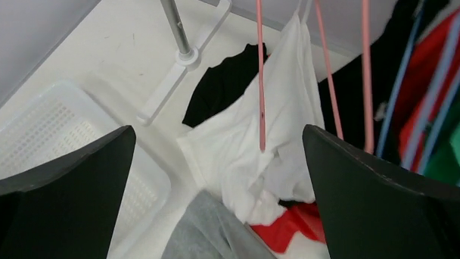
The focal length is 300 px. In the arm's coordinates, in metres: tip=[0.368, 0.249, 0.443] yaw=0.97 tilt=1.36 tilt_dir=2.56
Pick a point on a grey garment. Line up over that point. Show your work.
Grey garment: at (209, 243)
Spot straight below the gripper: (246, 216)
Gap right in the image: about -0.066 m
Gap up in the image: about -0.042 m
Image right, in the arm's axes = (cos(yaw), sin(yaw)) = (cos(0.97), sin(0.97)) = (0.565, 0.825)
Image up, in the arm's axes = (-sin(yaw), cos(yaw)) = (-0.825, 0.565)
Move = gap right * image right + gap up * image up = -0.066 * (0.565, 0.825) + (-0.042) * (-0.825, 0.565) = (-0.003, -0.078) m
Target = tip + move = (0.368, 0.249) + (-0.003, -0.078) = (0.365, 0.171) m
Length of the move = sqrt((-0.003)^2 + (-0.078)^2) = 0.078 m
Lined up before the move (within 0.02 m)? 0.078 >= 0.02, so no
